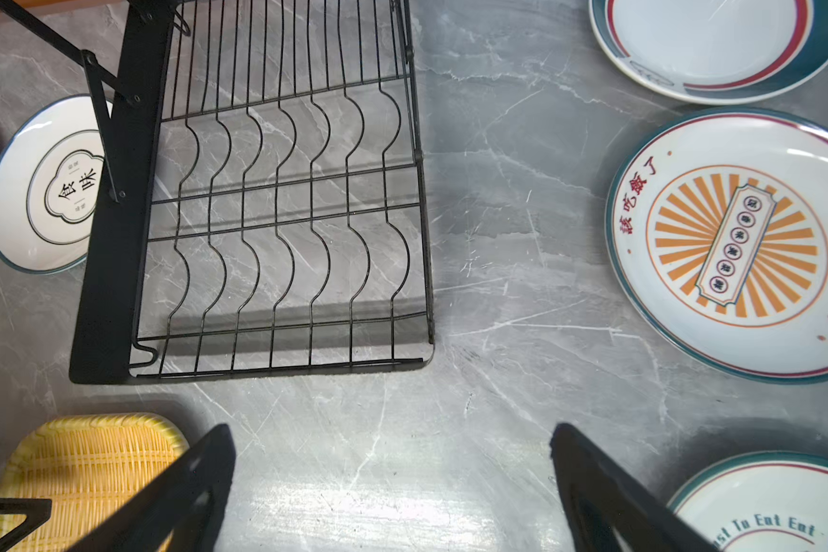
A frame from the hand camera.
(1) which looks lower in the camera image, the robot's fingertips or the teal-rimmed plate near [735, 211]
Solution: the robot's fingertips
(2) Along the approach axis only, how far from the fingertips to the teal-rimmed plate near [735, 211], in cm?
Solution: 19.5
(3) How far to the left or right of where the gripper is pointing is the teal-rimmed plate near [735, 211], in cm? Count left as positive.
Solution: -28.3
